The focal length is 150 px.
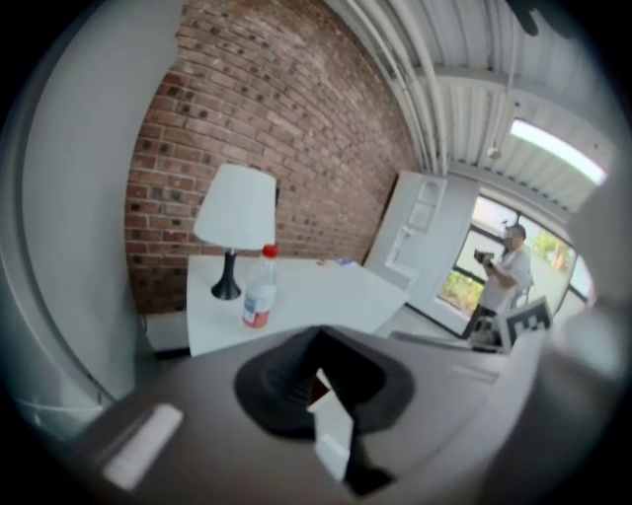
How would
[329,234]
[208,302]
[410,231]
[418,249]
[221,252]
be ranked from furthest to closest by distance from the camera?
1. [418,249]
2. [410,231]
3. [329,234]
4. [221,252]
5. [208,302]

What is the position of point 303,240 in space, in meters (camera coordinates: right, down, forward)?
(-0.090, -0.091, 1.034)

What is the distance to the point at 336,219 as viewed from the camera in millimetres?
1175

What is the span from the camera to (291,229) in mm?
925

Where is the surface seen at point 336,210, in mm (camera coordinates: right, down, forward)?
(155, -335, 1133)

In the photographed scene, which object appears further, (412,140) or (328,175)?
(412,140)

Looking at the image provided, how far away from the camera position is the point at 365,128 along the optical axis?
94.1 cm

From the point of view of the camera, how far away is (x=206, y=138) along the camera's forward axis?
42.4 centimetres

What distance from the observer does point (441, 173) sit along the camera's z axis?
1993 millimetres

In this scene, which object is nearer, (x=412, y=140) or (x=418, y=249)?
(x=412, y=140)

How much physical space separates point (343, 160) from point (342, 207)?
363mm

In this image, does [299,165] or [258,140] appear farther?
[299,165]

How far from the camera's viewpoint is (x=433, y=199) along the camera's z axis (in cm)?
142.9

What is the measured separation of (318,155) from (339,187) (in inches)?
11.95

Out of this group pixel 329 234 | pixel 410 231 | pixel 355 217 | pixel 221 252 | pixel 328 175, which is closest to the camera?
pixel 221 252

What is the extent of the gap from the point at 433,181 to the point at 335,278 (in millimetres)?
1573

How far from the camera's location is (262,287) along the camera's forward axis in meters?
0.274

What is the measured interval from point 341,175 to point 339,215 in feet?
1.041

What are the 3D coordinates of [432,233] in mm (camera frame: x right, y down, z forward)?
(2077, -359, 2273)

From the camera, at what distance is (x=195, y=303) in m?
0.322

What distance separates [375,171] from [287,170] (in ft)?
3.143

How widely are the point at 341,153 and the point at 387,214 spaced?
101.5 centimetres

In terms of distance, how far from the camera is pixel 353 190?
1.167 metres
